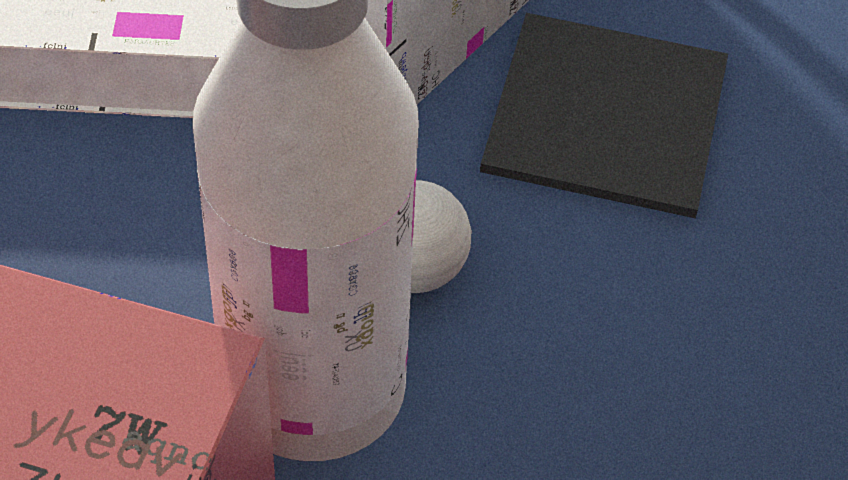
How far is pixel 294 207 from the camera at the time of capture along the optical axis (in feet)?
1.323

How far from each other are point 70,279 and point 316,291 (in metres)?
0.134

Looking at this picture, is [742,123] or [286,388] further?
[742,123]

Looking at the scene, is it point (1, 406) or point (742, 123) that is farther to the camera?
point (742, 123)

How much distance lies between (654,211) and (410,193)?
0.153 meters

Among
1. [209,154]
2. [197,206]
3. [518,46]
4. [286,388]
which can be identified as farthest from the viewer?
[518,46]

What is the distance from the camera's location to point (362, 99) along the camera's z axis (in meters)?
0.395

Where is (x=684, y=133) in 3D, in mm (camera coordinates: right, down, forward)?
(88, -36, 575)

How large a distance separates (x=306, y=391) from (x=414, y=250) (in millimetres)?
65

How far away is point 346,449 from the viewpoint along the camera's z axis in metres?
0.497

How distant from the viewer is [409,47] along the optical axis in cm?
55.4

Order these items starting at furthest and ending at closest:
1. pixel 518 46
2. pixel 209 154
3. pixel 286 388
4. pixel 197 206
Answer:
1. pixel 518 46
2. pixel 197 206
3. pixel 286 388
4. pixel 209 154

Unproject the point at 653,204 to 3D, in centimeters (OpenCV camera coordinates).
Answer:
(7.5, -1.2, 55.8)

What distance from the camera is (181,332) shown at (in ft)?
1.421

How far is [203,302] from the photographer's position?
0.531 m

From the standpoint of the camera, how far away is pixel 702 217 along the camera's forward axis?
0.559 meters

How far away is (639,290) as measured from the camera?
540 mm

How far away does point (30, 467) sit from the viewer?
0.408 meters

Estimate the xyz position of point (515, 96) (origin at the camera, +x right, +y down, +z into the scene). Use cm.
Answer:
(3.1, -4.9, 58.2)

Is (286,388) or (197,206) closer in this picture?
(286,388)

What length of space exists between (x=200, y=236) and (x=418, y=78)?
0.301ft

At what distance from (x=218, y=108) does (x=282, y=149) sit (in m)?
0.020

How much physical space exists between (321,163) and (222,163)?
0.083 feet
